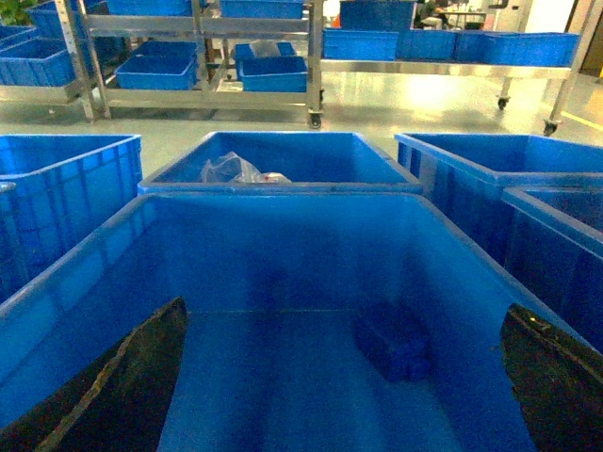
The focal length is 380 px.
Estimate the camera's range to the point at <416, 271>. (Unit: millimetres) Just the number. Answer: 419
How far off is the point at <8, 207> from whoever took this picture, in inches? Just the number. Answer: 18.0
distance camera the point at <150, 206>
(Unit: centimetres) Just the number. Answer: 42.4
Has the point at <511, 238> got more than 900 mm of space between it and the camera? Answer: No
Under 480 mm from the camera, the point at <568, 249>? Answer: Yes
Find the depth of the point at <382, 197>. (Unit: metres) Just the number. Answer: 0.448
